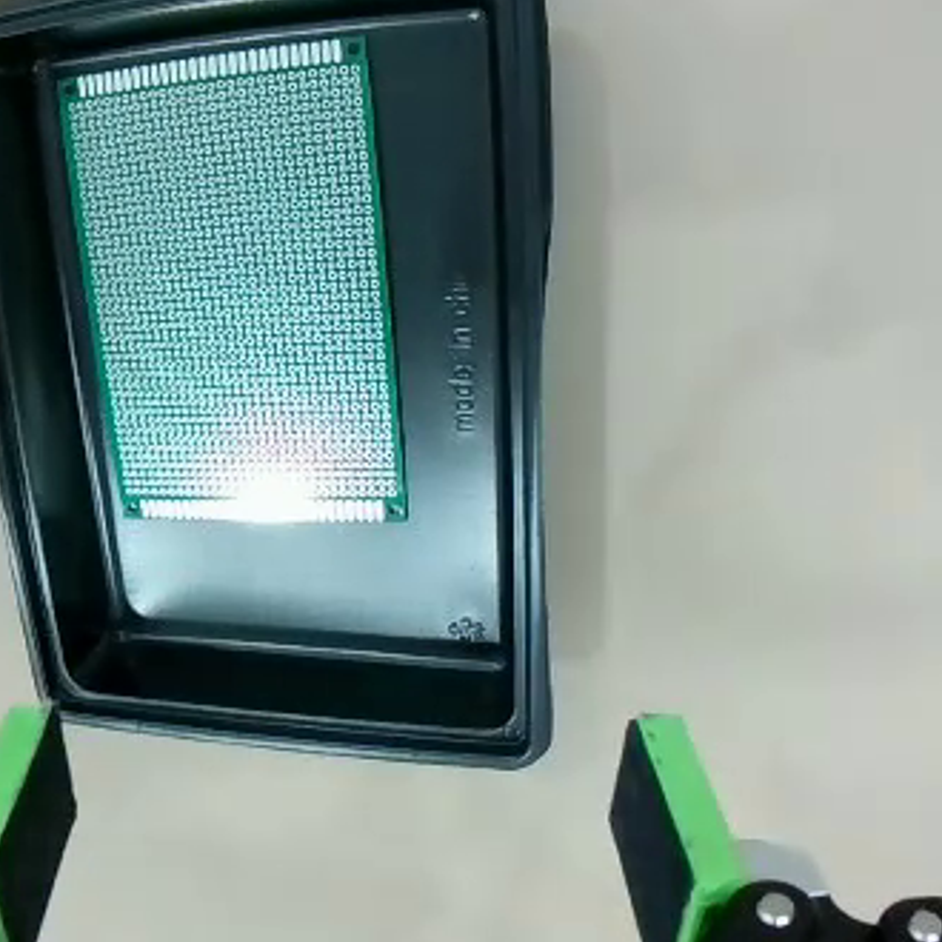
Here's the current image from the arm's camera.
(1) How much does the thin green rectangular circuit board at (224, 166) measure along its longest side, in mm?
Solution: 122 mm
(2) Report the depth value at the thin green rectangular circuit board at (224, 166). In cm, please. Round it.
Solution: 24 cm
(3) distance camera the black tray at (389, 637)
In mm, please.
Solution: 273 mm
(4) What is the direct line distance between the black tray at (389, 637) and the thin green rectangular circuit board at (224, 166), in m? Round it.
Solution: 0.13 m
